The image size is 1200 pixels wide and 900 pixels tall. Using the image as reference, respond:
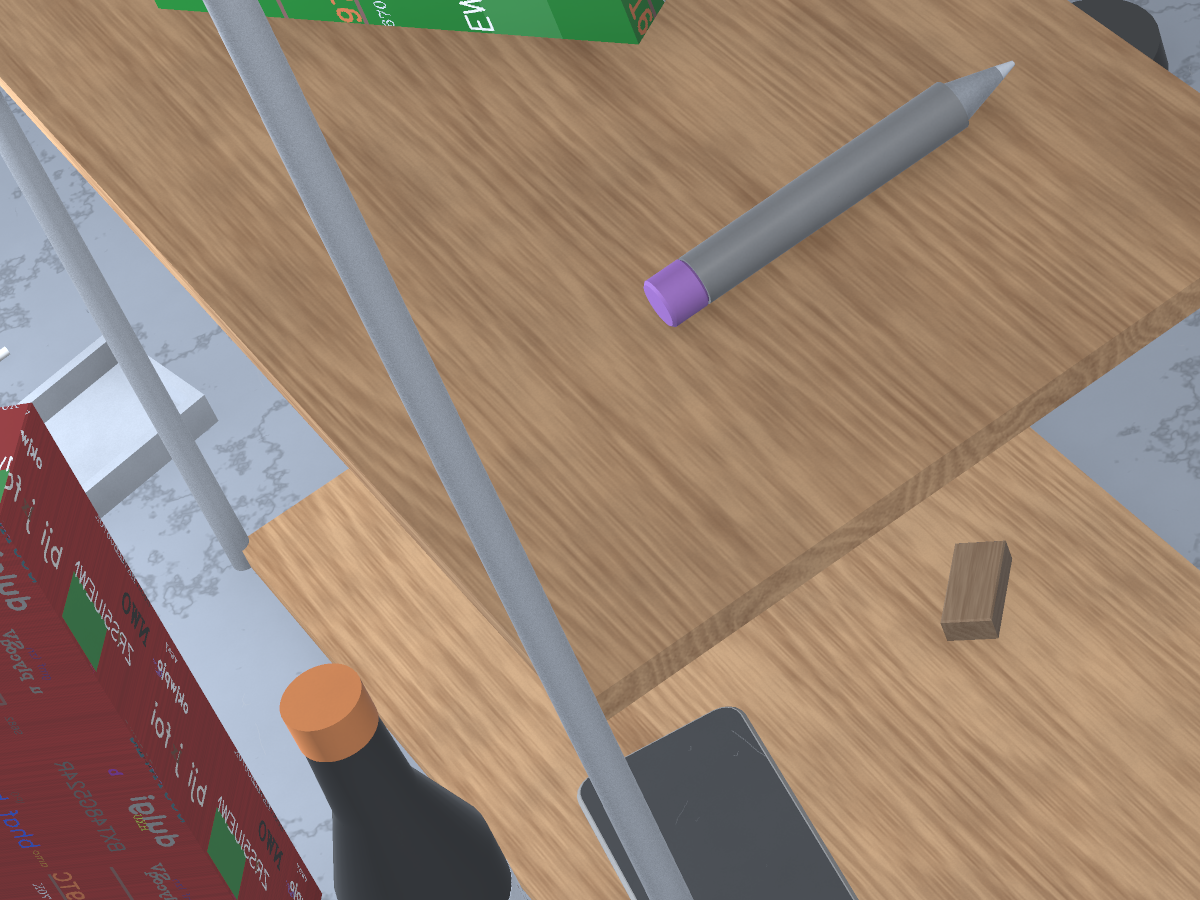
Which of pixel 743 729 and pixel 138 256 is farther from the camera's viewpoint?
pixel 138 256

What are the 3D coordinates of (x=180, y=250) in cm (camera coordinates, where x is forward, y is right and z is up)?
(136.5, -14.7, 7.0)

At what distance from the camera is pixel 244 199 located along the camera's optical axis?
1374mm

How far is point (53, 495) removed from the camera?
1397 mm

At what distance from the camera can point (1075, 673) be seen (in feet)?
5.020

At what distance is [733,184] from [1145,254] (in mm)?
154

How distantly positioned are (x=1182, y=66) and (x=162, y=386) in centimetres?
48.8

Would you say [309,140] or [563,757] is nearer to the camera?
[309,140]

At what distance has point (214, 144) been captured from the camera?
1.402 m

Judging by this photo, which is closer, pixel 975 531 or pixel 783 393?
pixel 783 393

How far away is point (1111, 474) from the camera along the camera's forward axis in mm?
1613

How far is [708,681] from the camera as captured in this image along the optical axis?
1.588 m

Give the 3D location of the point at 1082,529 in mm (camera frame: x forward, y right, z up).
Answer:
(1582, 196, -32)

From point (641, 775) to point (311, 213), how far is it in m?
0.582

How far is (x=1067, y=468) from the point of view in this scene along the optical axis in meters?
1.608

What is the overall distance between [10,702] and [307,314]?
0.210 m

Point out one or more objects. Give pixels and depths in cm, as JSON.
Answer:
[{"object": "block", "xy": [976, 591], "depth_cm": 155.9}]

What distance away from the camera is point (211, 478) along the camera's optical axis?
170.2cm
